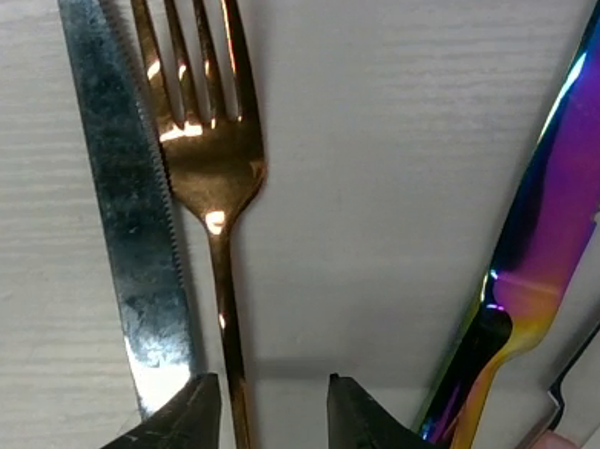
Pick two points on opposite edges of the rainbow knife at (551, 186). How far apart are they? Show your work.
Real span ≈ 1.9 cm
Edge pixels: (521, 174), (599, 207)
Span in pixels = √((599 − 521)² + (207 − 174)²) = 85 px
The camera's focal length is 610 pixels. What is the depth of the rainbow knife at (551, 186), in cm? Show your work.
Distance = focal length × real span ÷ span in pixels = 610 × 1.9 ÷ 85 = 13.6 cm
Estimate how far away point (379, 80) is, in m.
0.13
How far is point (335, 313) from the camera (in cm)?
14.8
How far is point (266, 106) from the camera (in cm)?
13.1
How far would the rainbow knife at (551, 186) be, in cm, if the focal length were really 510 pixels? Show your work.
Distance = focal length × real span ÷ span in pixels = 510 × 1.9 ÷ 85 = 11.4 cm
